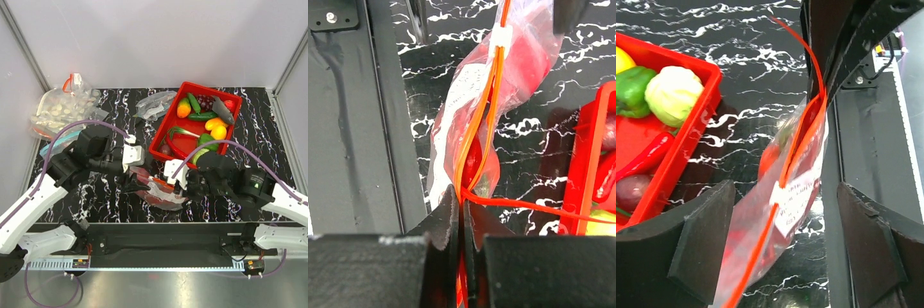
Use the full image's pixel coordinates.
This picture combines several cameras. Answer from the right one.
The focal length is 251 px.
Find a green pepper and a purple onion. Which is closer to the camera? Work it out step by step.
Green pepper: pixel (626, 90), depth: about 40.2 cm
Purple onion: pixel (631, 189), depth: about 36.3 cm
Compare the depths: 36.3 < 40.2
Answer: purple onion
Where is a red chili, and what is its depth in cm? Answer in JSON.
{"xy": [643, 160], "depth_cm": 40.2}
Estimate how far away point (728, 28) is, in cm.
53.7
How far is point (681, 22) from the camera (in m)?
0.544
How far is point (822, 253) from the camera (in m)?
0.391
